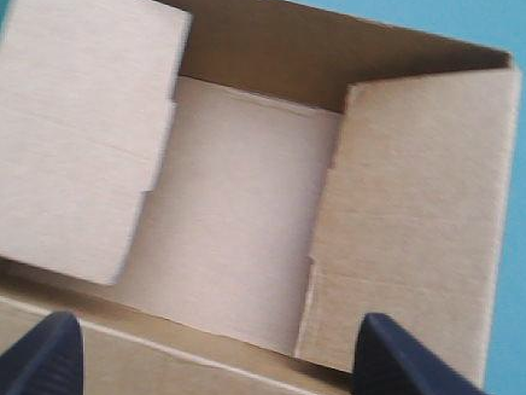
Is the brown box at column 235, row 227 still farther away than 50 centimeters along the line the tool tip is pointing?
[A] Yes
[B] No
[B] No
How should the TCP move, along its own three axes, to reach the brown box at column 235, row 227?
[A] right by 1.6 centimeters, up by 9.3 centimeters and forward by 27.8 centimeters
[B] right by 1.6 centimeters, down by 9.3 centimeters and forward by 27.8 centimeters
[B] right by 1.6 centimeters, down by 9.3 centimeters and forward by 27.8 centimeters
